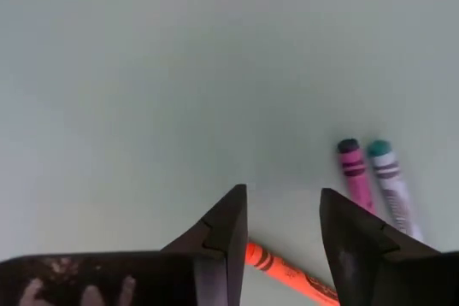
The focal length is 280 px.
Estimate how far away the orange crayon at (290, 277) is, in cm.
13.3
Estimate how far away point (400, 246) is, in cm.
6.2
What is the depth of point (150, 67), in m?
0.105
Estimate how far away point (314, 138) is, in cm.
12.0
